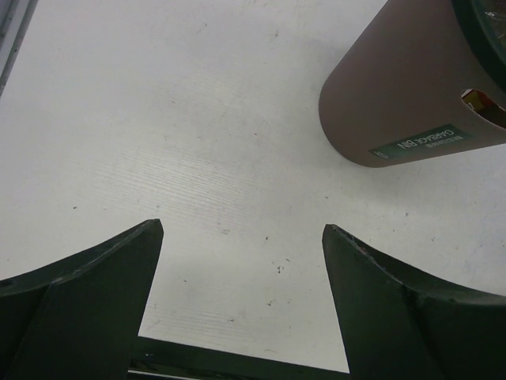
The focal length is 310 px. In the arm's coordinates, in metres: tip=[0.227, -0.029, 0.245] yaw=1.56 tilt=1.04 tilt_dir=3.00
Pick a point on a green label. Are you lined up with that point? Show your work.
Green label: at (445, 134)
Where the gripper would land if lowered vertically: (207, 233)
Error right in the picture: about 0.189 m
Error up in the picture: about 0.084 m
Picture right, in the arm's axes = (cos(yaw), sin(yaw)) = (cos(1.56), sin(1.56)) = (0.011, 1.000)
Picture up, in the arm's axes = (-sin(yaw), cos(yaw)) = (-1.000, 0.011)
Move = error right * picture right + error up * picture up = 0.189 * (0.011, 1.000) + 0.084 * (-1.000, 0.011) = (-0.082, 0.190) m
Target = tip + move = (0.227, -0.029) + (-0.082, 0.190) = (0.145, 0.161) m
Distance to move = sqrt((-0.082)^2 + 0.190^2) = 0.207 m
Lined up (within 0.02 m)? 0.207 >= 0.02, so no
